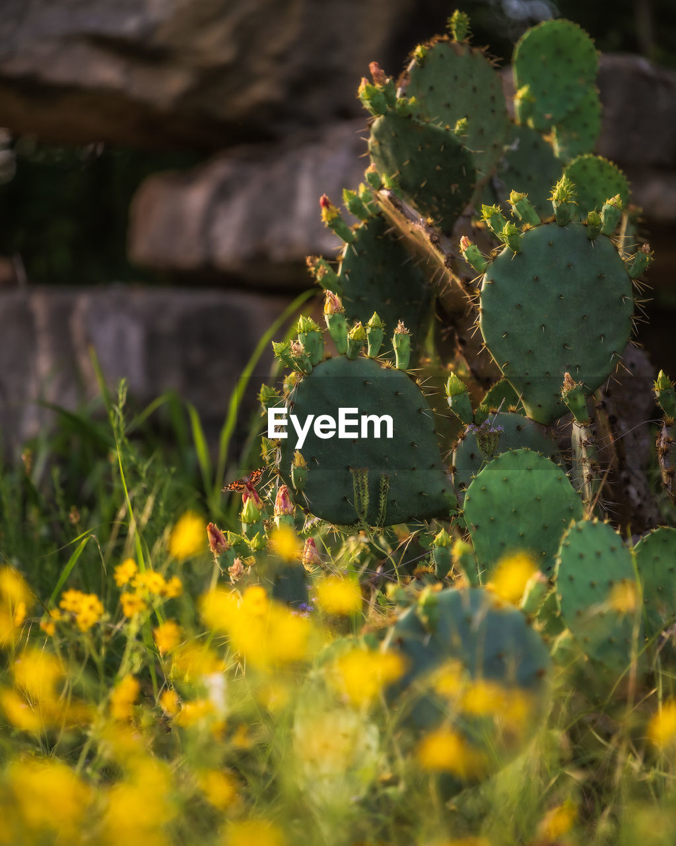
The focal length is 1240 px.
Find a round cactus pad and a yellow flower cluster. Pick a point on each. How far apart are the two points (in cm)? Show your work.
Round cactus pad: pixel (555, 314), depth: about 128.8 cm
Yellow flower cluster: pixel (258, 626), depth: about 101.3 cm
Difference across the image: about 40.2 cm
Depth difference = 128.8 - 101.3 = 27.5 cm
Straight-line distance = sqrt(difference across the image^2 + depth difference^2) = sqrt(40.2^2 + 27.5^2) = 48.7 cm
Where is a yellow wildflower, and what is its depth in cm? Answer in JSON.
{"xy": [49, 800], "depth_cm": 86.8}
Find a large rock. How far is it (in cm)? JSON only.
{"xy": [248, 207], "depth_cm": 282.9}
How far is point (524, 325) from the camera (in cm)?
128.7
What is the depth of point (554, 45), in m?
1.733
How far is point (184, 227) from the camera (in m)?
2.966
